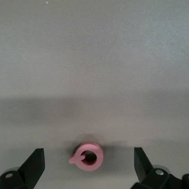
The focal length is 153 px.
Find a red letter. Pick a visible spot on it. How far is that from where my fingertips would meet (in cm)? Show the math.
Where the fingertips would meet: pixel (89, 150), depth ≈ 16.4 cm
Red letter: pixel (95, 162), depth ≈ 17.3 cm
Ahead = object depth - fingertip depth = 17.3 - 16.4 = 0.9 cm
Right of the fingertips ≈ 0.7 cm
Down from the fingertips ≈ 1.7 cm
Distance = sqrt(ahead^2 + right^2 + down^2) = sqrt(0.9^2 + 0.7^2 + 1.7^2) = 2.0 cm
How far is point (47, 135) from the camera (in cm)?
17.8
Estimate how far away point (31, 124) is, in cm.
17.6
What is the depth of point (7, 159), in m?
0.182
